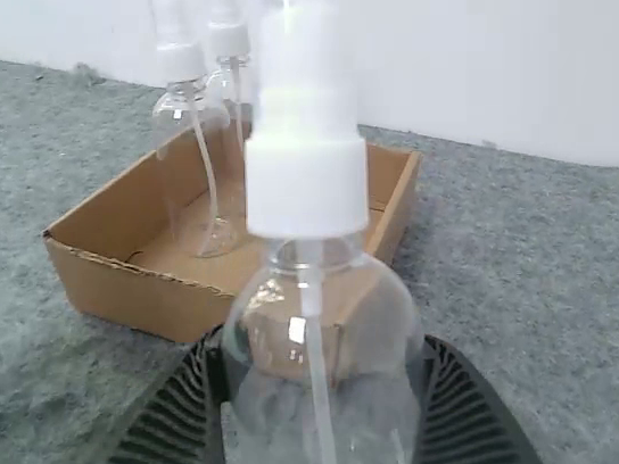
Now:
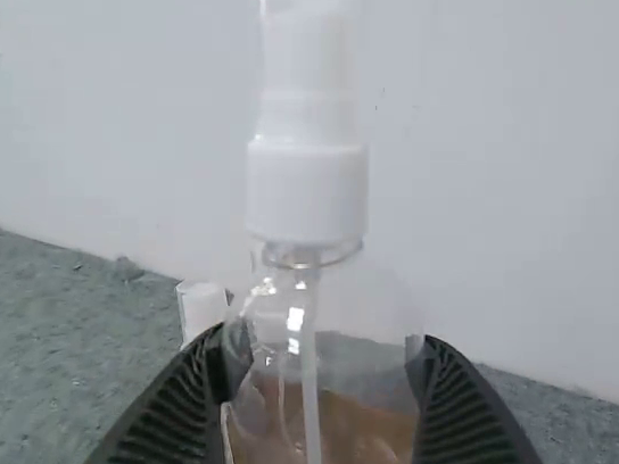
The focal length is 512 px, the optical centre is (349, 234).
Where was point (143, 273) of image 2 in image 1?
[105, 80]
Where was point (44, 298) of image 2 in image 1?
[14, 100]
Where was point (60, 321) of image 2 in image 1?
[34, 115]
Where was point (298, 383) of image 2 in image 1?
moved
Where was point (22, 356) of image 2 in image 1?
[7, 139]
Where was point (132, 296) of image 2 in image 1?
[96, 96]
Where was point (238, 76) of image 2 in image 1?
out of view
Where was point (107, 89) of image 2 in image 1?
out of view
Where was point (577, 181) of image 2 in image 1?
out of view
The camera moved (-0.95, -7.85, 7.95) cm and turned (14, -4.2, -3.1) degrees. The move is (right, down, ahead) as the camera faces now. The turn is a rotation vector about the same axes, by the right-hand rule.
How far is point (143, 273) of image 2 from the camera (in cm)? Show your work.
In image 1: (105, 80)
Lens distortion: small
With the camera's turn undone = (105, 80) rotated by (-14, 4.2, 3.1) degrees = (164, 201)
Parallax in y = 201 - 273 = -72 px
Pixels from centre = 201 - 234 = -33 px
Depth = (focal length * move down - pixels from centre * move ahead) / parallax = (512 * (-7.85) - (-33) * 7.95) / (-72) = (-4019.2 - (-262.35)) / (-72) = -3756.85 / (-72) = 52.2 cm
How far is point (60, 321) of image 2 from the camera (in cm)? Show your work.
In image 1: (34, 115)
Lens distortion: small
With the camera's turn undone = (34, 115) rotated by (-14, 4.2, 3.1) degrees = (95, 230)
Parallax in y = 230 - 321 = -91 px
Pixels from centre = 230 - 234 = -4 px
Depth = (focal length * move down - pixels from centre * move ahead) / parallax = (512 * (-7.85) - (-4) * 7.95) / (-91) = (-4019.2 - (-31.8)) / (-91) = -3987.4 / (-91) = 43.8 cm
